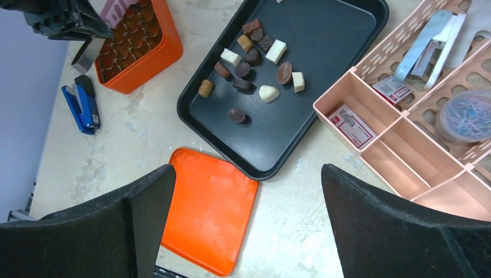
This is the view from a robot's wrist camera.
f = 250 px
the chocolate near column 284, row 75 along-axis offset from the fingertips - 10.5 inches
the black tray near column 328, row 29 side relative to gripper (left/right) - right
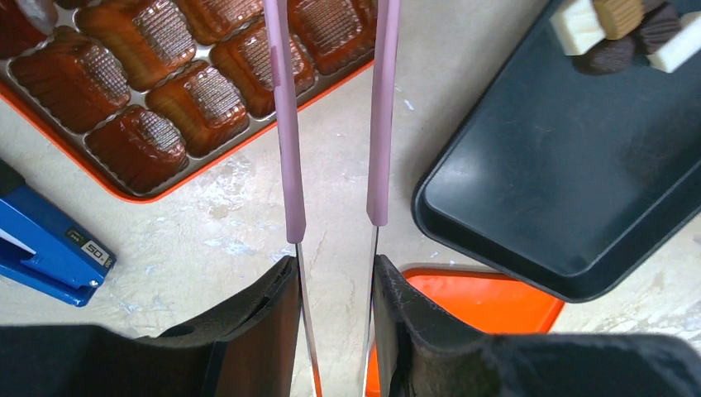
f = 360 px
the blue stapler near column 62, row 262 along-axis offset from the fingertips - 2.2 inches
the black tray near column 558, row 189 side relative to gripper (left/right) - right
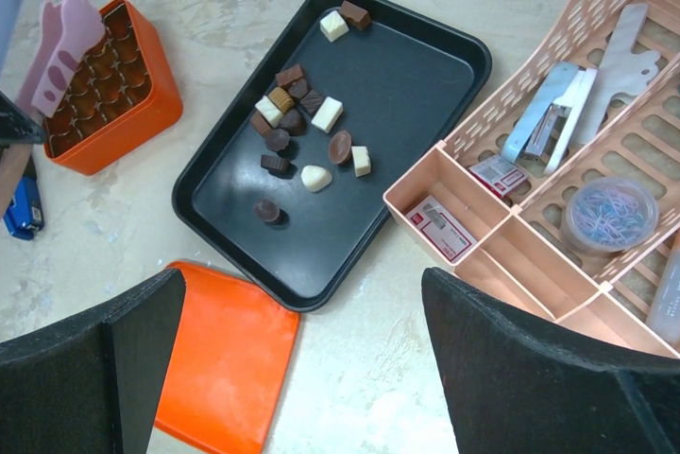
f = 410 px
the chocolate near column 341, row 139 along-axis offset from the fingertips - 10.9 inches
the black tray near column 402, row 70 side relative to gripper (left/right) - right
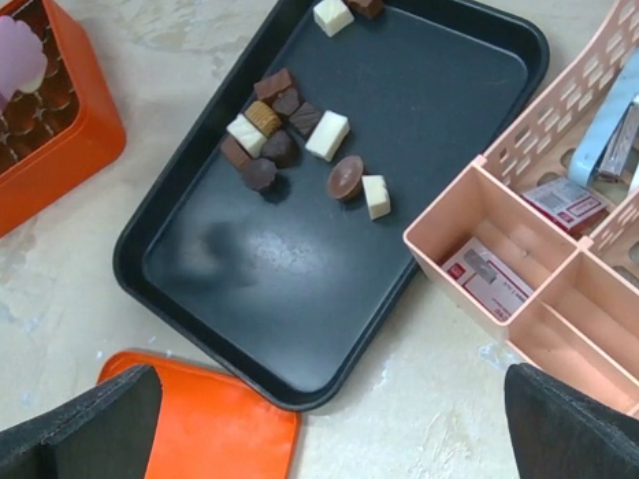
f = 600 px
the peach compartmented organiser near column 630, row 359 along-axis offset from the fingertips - 5.3 inches
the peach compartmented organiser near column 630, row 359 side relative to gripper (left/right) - right
